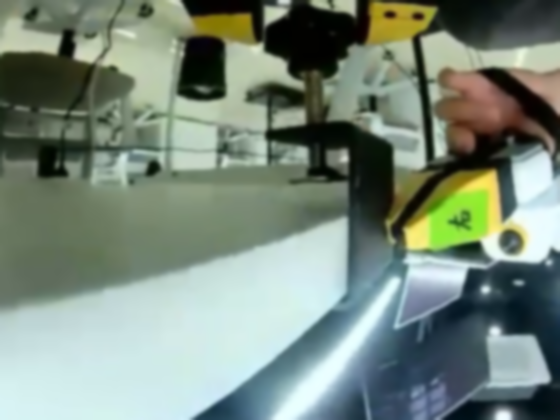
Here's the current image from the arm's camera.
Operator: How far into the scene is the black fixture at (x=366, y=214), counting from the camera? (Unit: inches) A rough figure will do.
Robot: Approximately 3 in.
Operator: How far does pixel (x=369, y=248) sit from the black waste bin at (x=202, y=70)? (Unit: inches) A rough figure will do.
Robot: Approximately 50 in.
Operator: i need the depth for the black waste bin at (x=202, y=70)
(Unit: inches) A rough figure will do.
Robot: Approximately 44 in.
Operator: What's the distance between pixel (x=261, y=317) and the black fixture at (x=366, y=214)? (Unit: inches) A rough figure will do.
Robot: Approximately 2 in.
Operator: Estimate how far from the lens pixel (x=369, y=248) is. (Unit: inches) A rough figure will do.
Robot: Approximately 4 in.
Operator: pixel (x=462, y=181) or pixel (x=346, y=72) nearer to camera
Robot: Pixel (x=462, y=181).
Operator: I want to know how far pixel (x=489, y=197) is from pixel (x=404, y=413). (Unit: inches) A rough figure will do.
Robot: Approximately 38 in.
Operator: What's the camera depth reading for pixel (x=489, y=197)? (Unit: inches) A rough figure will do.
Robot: Approximately 4 in.
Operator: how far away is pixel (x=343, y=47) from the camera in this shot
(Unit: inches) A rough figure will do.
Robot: Approximately 4 in.
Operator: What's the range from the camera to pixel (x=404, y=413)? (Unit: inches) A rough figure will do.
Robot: Approximately 27 in.
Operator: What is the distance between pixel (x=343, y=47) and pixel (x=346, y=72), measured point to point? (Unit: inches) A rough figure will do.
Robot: Approximately 25 in.
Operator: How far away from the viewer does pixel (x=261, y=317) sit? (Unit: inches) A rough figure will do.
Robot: Approximately 2 in.
